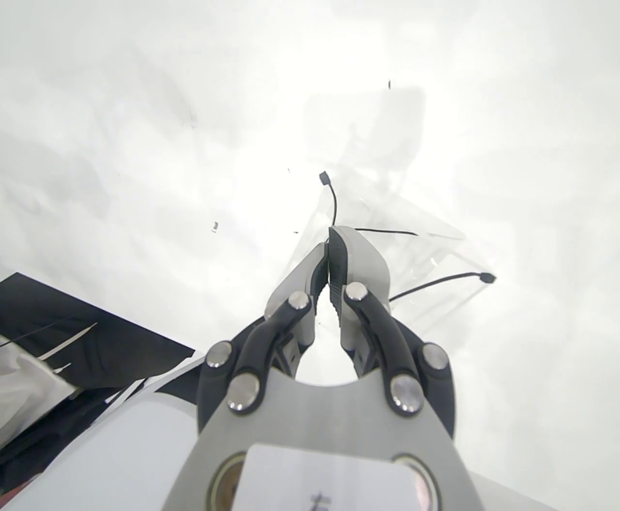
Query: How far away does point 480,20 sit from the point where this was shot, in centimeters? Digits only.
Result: 9.7
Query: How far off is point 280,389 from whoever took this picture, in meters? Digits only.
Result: 0.060
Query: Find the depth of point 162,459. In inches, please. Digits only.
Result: 10.7
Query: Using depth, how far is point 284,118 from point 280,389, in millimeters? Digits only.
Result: 142
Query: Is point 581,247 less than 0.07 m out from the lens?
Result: nope
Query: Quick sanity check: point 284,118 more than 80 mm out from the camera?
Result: yep
